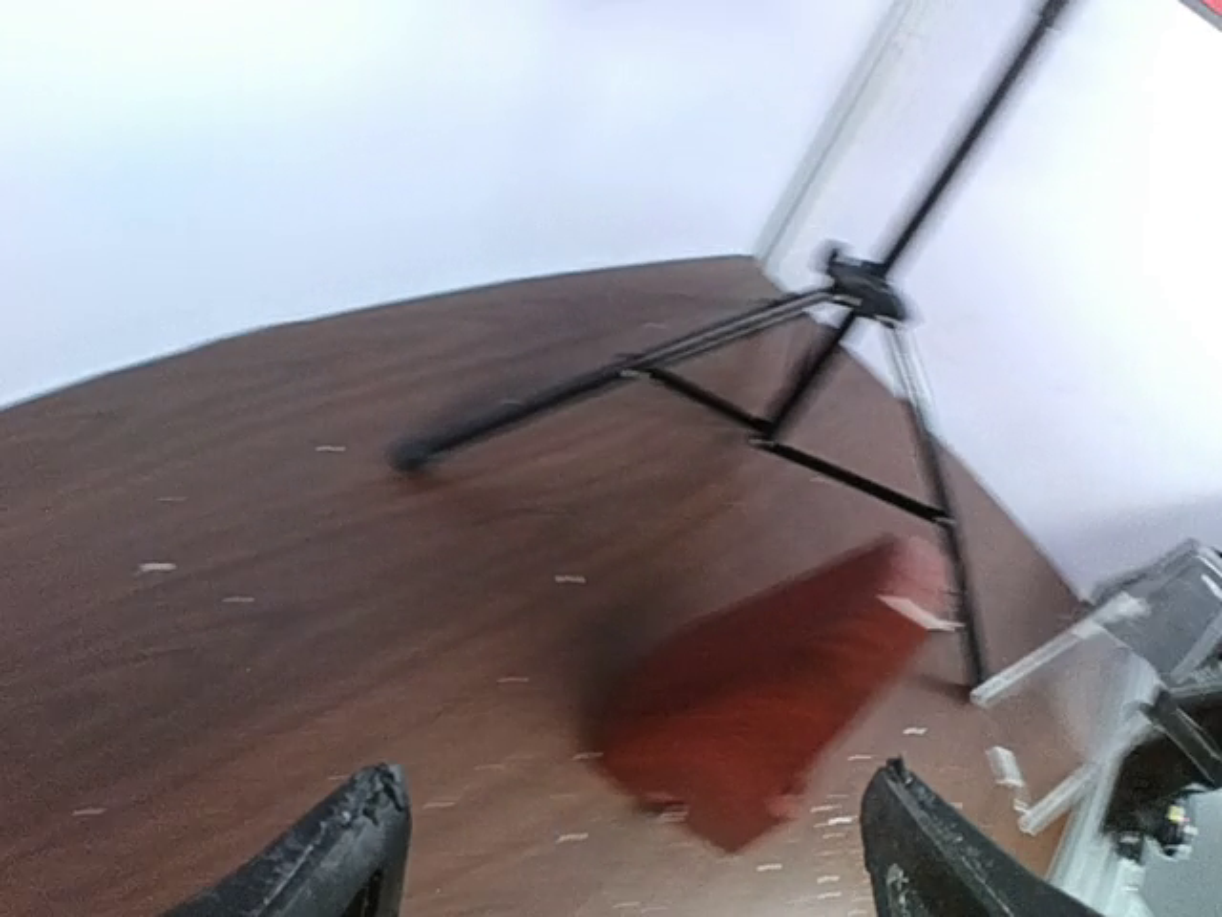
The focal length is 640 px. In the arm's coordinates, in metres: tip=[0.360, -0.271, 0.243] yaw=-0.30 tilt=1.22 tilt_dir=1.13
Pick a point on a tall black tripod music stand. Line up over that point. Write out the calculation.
Tall black tripod music stand: at (860, 287)
Going straight down, the gripper lands at: (471, 906)
Error right in the image ≈ 0.168 m
Error up in the image ≈ 0.330 m
Image right, in the arm's axes = (cos(yaw), sin(yaw)) = (cos(-0.30), sin(-0.30)) = (0.955, -0.296)
Image up, in the arm's axes = (-sin(yaw), cos(yaw)) = (0.296, 0.955)
Move = error right × image right + error up × image up = 0.168 × (0.955, -0.296) + 0.330 × (0.296, 0.955) = (0.258, 0.265) m
Goal = tip + move = (0.360, -0.271) + (0.258, 0.265) = (0.618, -0.006) m
Distance to move = √(0.258² + 0.265²) = 0.370 m
Lined up to begin with (within 0.02 m)? 0.370 ≥ 0.02, so no
